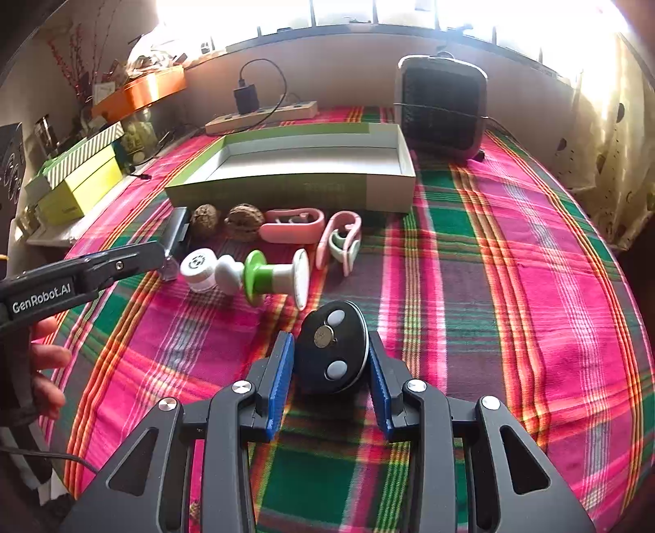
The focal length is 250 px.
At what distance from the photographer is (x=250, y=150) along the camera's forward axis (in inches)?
12.39

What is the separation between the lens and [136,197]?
0.304 metres

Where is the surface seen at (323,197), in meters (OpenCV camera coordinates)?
(-0.002, -0.063, 0.200)

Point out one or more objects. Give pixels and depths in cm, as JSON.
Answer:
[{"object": "box", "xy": [287, 187], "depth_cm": 19.6}, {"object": "power strip", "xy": [257, 116], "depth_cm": 43.6}, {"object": "black disc", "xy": [332, 354], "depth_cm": 10.3}, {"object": "dark heater", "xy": [442, 109], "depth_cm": 22.3}, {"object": "plaid cloth", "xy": [512, 287], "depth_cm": 14.0}]

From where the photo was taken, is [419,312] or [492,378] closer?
[492,378]

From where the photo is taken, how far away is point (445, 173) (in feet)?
0.794

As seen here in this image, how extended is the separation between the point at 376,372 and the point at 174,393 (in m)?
0.113

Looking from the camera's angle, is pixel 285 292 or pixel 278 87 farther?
pixel 278 87

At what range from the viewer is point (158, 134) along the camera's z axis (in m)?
0.466

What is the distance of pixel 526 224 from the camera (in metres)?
0.181

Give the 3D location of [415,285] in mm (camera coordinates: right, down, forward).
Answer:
(56, 7, 150)

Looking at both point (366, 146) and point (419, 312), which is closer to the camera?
point (419, 312)

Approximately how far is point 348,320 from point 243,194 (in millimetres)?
157

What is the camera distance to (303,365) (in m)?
0.107

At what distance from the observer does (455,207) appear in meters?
0.200

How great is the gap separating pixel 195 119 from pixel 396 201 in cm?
67.5

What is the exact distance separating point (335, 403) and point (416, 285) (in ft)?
0.281

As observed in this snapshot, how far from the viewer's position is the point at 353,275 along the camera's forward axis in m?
0.160
